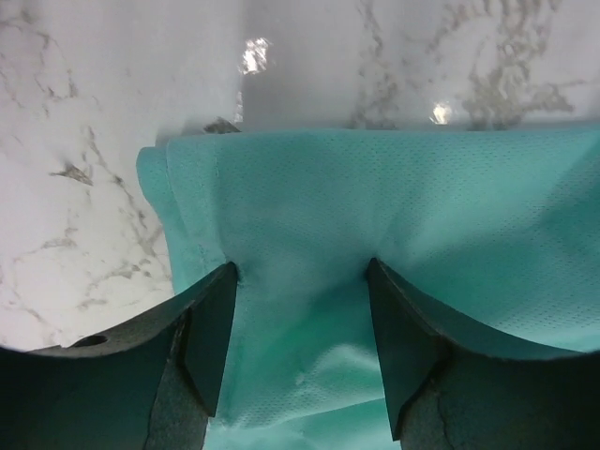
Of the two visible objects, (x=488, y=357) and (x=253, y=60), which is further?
(x=253, y=60)

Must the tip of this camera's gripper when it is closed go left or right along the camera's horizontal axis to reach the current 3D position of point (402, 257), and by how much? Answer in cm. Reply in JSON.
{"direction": "right", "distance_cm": 3.9}

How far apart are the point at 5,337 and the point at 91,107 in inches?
5.74

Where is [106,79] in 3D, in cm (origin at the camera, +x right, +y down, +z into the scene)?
(-6.8, -5.0, 12.4)

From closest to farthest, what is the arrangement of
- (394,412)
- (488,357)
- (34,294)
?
(488,357)
(394,412)
(34,294)

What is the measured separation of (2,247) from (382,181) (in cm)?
16.9

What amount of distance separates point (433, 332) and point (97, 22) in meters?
0.134

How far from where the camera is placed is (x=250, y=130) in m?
0.128

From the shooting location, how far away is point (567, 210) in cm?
12.9

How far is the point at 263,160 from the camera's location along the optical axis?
0.418ft

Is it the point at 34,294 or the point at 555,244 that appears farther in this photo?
the point at 34,294

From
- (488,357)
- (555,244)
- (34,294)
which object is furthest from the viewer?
(34,294)

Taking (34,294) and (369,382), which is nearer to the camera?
(369,382)

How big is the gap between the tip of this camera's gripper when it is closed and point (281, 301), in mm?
15

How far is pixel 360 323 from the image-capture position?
149 millimetres

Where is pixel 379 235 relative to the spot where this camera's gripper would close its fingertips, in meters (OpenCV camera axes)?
(0.029, -0.015, -0.012)

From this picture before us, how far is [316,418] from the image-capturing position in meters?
0.172

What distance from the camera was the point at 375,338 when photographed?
0.141 metres

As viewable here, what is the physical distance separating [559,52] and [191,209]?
13.0 cm

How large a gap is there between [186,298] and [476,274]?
0.344 ft

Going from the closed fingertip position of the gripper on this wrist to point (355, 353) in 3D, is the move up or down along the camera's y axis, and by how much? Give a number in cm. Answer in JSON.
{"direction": "down", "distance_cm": 3.3}

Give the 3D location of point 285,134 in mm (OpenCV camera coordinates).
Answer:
(-7, -31, 125)

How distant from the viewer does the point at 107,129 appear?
132 millimetres

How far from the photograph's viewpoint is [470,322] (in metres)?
0.088

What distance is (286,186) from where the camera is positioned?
0.429 ft

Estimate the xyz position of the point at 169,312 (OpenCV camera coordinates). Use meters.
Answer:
(-0.035, 0.022, 0.094)

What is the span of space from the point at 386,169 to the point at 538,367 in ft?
0.294
